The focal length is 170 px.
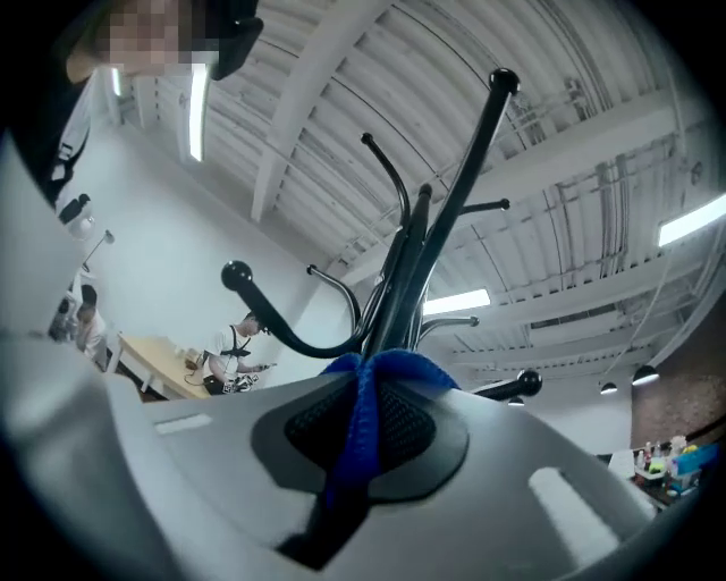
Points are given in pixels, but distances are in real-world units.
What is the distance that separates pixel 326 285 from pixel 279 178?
1560 mm

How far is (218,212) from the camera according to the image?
1859mm

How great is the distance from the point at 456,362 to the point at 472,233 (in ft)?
12.650

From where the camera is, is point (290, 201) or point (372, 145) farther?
point (290, 201)

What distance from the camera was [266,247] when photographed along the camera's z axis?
86.92 inches

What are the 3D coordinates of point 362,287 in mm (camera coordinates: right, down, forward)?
(-62, -3, 3028)

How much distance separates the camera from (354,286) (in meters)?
2.931

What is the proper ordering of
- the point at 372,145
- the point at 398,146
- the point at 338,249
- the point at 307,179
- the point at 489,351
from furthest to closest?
the point at 489,351, the point at 338,249, the point at 307,179, the point at 398,146, the point at 372,145

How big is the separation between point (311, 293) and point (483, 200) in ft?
7.668

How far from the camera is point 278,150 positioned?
3.742 ft

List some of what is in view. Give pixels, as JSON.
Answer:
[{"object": "cloth", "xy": [360, 436]}, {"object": "pole", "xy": [405, 291]}]

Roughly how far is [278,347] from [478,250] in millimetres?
2677

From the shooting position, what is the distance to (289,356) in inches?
77.56

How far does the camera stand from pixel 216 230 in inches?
72.13

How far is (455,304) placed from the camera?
1.635 metres

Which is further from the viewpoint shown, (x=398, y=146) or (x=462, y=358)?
(x=462, y=358)

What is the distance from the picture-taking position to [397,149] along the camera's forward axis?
1.208m

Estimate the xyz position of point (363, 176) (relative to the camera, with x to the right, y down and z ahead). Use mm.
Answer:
(-24, -1109, 1526)
